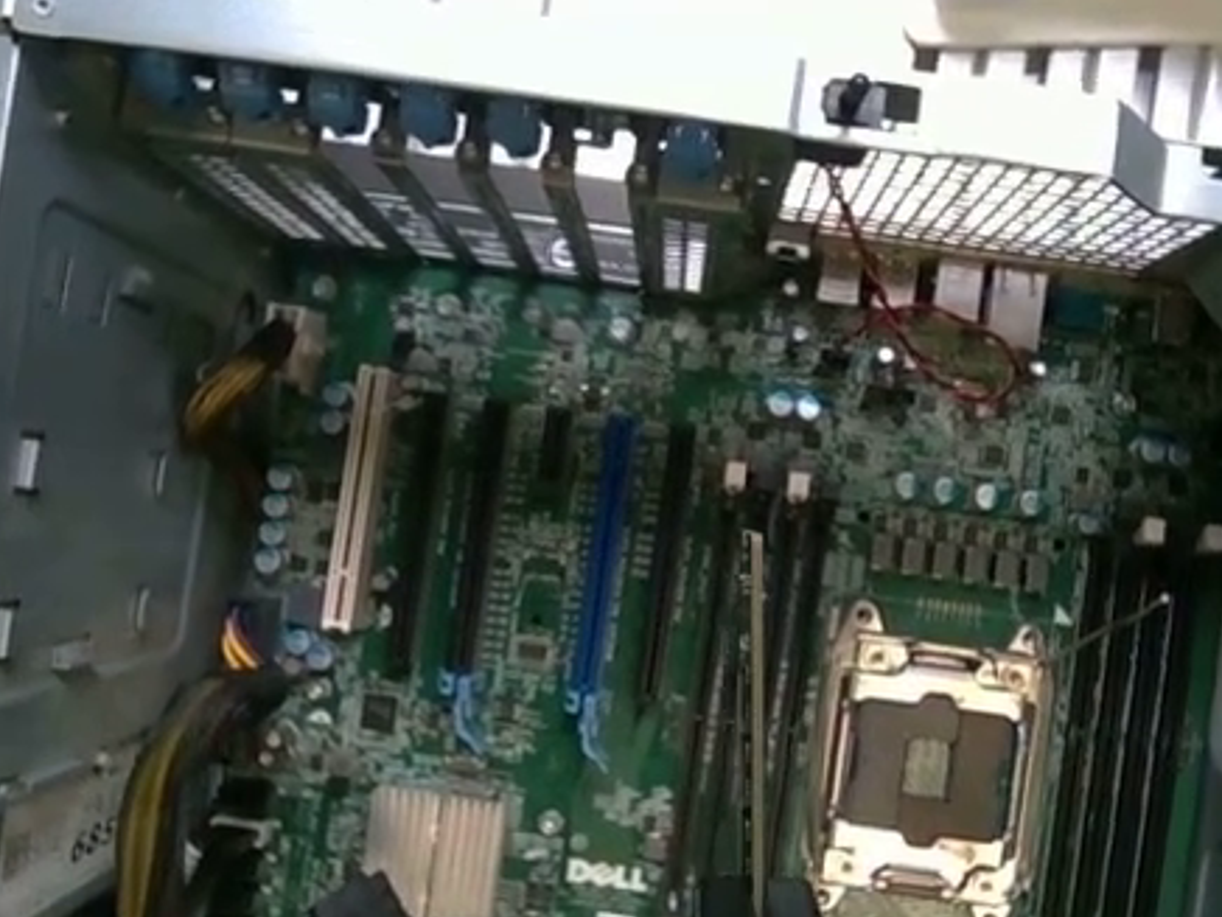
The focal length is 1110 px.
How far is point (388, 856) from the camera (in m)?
0.357
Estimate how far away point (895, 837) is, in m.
0.365
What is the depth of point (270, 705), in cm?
31.2
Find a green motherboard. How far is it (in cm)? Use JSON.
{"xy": [500, 738], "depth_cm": 36.7}
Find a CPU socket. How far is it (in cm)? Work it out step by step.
Location: (931, 744)
Opposite edges: (911, 895), (949, 646)
Apparent size = √((949 − 911)² + (895 − 646)²) = 252 px
Actual size ≈ 8.3 cm
Depth = focal length × actual size / apparent size = 1110 × 8.3 / 252 = 36.6 cm
